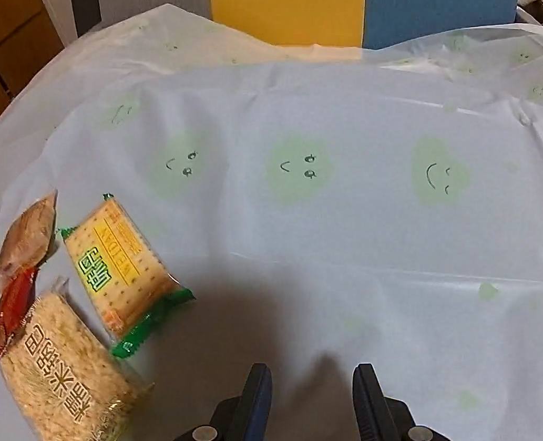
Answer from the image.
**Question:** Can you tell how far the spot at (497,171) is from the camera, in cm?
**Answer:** roughly 19.8 cm

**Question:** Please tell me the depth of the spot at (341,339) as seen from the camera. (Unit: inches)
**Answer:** roughly 5.8 in

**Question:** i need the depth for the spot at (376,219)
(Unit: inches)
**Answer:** roughly 7.4 in

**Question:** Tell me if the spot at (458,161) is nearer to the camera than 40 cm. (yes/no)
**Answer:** yes

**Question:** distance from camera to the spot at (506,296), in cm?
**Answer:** roughly 14.5 cm

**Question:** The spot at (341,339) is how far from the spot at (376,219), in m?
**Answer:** roughly 0.077 m

